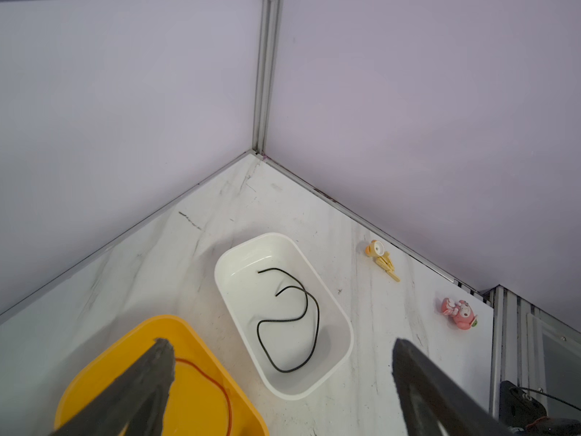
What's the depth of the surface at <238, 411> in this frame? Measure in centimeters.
35.4
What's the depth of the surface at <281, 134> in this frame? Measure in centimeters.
71.9
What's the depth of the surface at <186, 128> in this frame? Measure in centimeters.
51.6
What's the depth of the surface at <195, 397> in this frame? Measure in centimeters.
35.7
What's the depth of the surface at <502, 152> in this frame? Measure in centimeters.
45.3
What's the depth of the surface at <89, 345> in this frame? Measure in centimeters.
37.3
